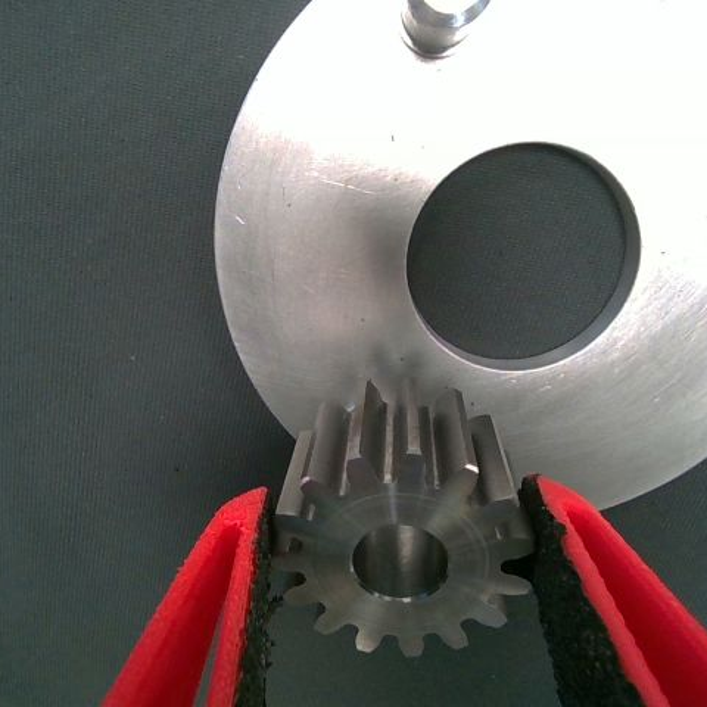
Suppose a caption reads 'the round silver carrier disc appears on the right side of the silver planetary gear'. Is the caption correct?
A) no B) yes
B)
Suppose the photo is turned upside down. Does the silver planetary gear end up nearer the top than the round silver carrier disc?
A) no B) yes
B)
If you read the image row by row starting at the bottom edge, which of the silver planetary gear or the round silver carrier disc comes up first?
A) the round silver carrier disc B) the silver planetary gear
B)
Moving rightward in the image from the silver planetary gear, is the gripper heading toward or away from the round silver carrier disc?
A) away from B) toward
B)
